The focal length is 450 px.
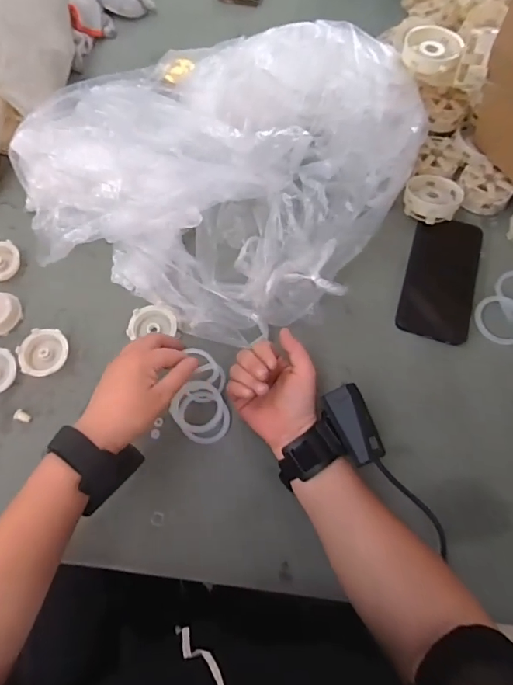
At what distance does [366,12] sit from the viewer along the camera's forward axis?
72.0 cm

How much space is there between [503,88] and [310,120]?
21.3cm

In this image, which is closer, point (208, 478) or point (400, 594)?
point (400, 594)

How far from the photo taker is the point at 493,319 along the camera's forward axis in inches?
21.35

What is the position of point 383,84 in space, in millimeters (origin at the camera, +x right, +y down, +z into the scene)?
(152, -314, 524)

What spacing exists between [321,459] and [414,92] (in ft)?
1.426

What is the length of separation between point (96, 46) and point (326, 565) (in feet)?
2.644

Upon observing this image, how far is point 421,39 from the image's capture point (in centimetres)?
53.2

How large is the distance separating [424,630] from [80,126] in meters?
0.551

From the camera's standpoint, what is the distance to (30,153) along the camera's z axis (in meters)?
0.464

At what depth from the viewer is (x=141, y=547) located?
1.468 feet

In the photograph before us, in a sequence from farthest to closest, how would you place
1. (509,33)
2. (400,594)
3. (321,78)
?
(321,78)
(509,33)
(400,594)

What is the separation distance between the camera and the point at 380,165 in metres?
0.543

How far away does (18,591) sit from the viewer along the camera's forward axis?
0.329m

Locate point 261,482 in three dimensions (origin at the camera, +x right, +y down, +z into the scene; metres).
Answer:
(0.003, 0.142, 0.475)

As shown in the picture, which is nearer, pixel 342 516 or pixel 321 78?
pixel 342 516

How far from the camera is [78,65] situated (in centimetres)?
65.1

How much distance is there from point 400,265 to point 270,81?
11.15 inches

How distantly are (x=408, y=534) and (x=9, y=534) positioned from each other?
1.074ft

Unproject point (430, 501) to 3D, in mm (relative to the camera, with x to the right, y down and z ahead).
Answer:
(176, 160, 486)

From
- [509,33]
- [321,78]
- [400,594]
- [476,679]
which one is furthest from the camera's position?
[321,78]

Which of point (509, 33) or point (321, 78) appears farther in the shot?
point (321, 78)

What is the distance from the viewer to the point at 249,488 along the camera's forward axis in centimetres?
47.4
